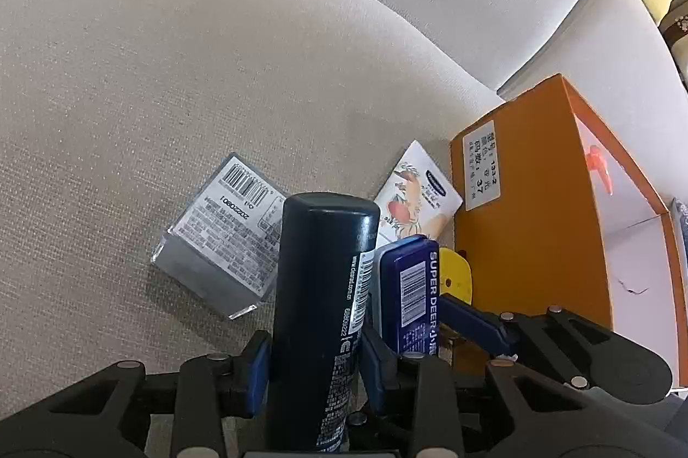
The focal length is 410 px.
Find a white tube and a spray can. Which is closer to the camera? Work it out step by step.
White tube: at (418, 199), depth ~ 23.8 cm
Spray can: at (324, 293), depth ~ 11.4 cm
Compare the depths: 11.4 < 23.8
Closer to the camera: spray can
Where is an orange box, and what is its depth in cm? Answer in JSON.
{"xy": [529, 228], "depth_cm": 22.3}
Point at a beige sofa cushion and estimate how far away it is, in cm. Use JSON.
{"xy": [99, 96], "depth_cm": 16.7}
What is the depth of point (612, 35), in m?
0.428
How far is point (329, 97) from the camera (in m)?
0.254
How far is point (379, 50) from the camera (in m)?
0.312
